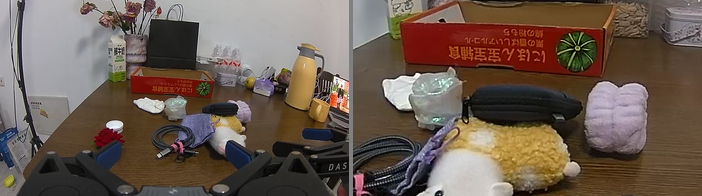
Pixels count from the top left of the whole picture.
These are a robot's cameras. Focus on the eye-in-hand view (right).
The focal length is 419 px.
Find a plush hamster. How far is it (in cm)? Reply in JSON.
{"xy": [492, 177], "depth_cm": 27.8}
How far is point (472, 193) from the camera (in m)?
0.26
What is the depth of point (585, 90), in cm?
53.9
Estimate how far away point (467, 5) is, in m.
0.85
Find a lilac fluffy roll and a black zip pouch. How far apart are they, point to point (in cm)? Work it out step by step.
Lilac fluffy roll: pixel (617, 116), depth ≈ 35.6 cm
Black zip pouch: pixel (521, 103), depth ≈ 32.4 cm
Gap across the image ≈ 9.0 cm
Depth gap = 35.6 − 32.4 = 3.2 cm
Straight-line distance = √(gap across the image² + depth gap²) = √(9.0² + 3.2²) = 9.6 cm
